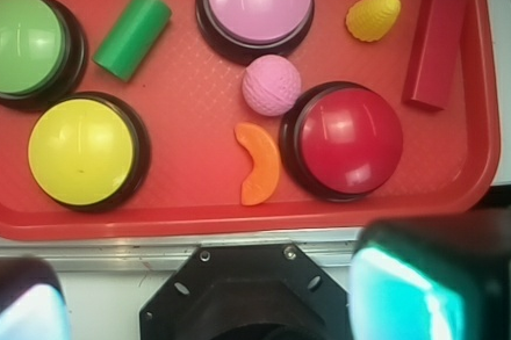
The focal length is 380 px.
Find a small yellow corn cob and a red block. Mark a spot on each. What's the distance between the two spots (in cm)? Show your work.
Small yellow corn cob: pixel (374, 16), depth ≈ 26.6 cm
Red block: pixel (436, 45), depth ≈ 27.9 cm
Offset across the image ≈ 5.5 cm
Depth offset = 27.9 - 26.6 = 1.3 cm
Distance = sqrt(offset across the image^2 + depth offset^2) = sqrt(5.5^2 + 1.3^2) = 5.7 cm
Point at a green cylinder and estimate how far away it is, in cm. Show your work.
Position in the image: (130, 33)
Opposite edges: (116, 23), (152, 47)
Size in the image = sqrt((152 - 116)^2 + (47 - 23)^2) = 43 px
Actual size ≈ 3.0 cm
Depth = focal length * actual size / size in the image = 380 * 3.0 / 43 = 26.5 cm
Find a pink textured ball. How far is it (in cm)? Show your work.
Position in the image: (270, 84)
Opposite edges: (249, 107), (292, 64)
Size in the image = sqrt((292 - 249)^2 + (107 - 64)^2) = 61 px
Actual size ≈ 4.1 cm
Depth = focal length * actual size / size in the image = 380 * 4.1 / 61 = 25.5 cm
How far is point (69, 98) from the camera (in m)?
0.282
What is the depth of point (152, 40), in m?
0.278
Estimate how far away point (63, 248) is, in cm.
28.7
